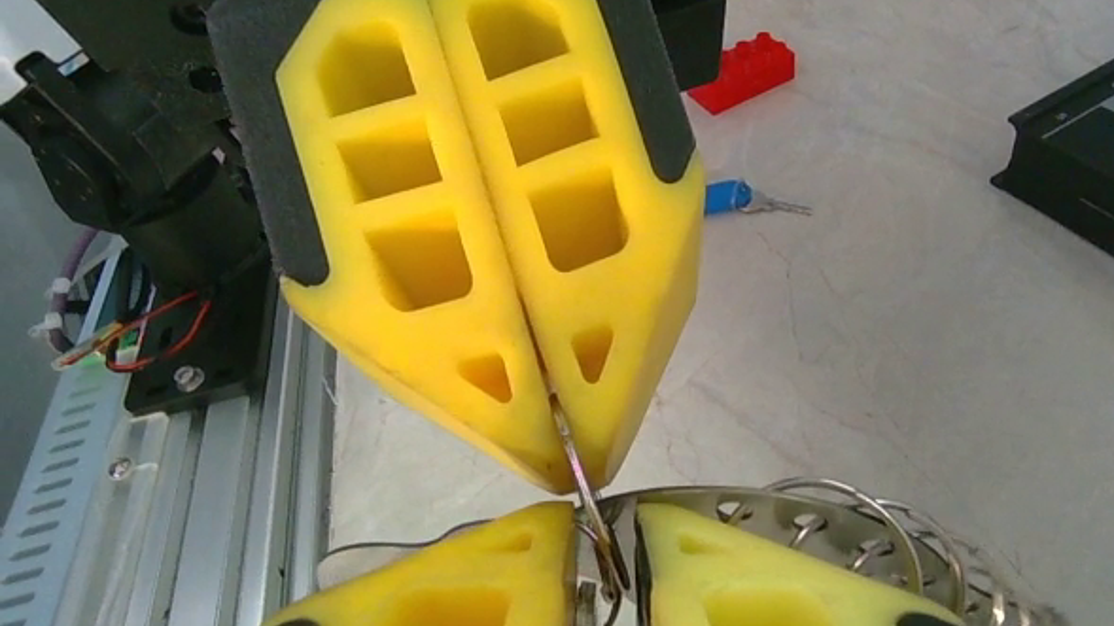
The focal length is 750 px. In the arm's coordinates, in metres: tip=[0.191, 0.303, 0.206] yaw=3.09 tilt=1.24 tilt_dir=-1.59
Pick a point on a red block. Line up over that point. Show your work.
Red block: at (759, 65)
Going straight down, the gripper lands at: (608, 542)
Error right in the image ≈ 0.081 m
Error up in the image ≈ 0.378 m
Image right, in the arm's axes = (cos(yaw), sin(yaw)) = (cos(3.09), sin(3.09)) = (-0.999, 0.052)
Image up, in the arm's axes = (-sin(yaw), cos(yaw)) = (-0.052, -0.999)
Move = error right * image right + error up * image up = 0.081 * (-0.999, 0.052) + 0.378 * (-0.052, -0.999) = (-0.101, -0.373) m
New position = tip + move = (0.191, 0.303) + (-0.101, -0.373) = (0.090, -0.070) m
Length of the move = sqrt((-0.101)^2 + (-0.373)^2) = 0.386 m
Lined up before moving (within 0.02 m)? 0.386 >= 0.02, so no
